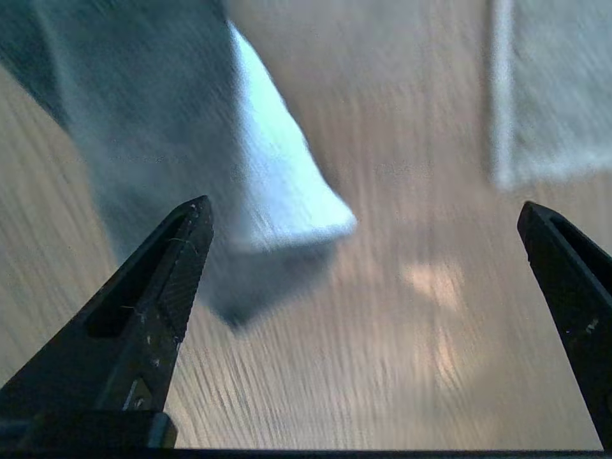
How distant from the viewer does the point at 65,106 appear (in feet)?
0.599

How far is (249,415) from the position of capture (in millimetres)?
270

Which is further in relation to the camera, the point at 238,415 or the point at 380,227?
the point at 238,415

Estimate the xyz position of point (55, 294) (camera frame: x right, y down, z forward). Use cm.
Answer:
(-12.9, 3.4, 22.1)

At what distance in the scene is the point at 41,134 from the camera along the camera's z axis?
186 millimetres

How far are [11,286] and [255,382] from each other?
141mm

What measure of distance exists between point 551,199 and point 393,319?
10.8 cm

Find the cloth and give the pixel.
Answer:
(255, 172)

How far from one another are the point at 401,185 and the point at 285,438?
19.3 centimetres

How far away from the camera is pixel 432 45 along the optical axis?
0.175 meters

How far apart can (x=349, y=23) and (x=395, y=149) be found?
0.192 feet

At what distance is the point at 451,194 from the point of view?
20.7 cm

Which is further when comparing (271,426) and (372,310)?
(271,426)

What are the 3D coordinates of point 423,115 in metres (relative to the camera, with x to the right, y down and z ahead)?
(0.054, -0.052, 0.189)

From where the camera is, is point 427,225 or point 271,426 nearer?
point 427,225

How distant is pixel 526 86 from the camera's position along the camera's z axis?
7.08 inches

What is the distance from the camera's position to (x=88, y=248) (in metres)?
0.211

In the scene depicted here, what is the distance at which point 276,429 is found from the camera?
0.278 m
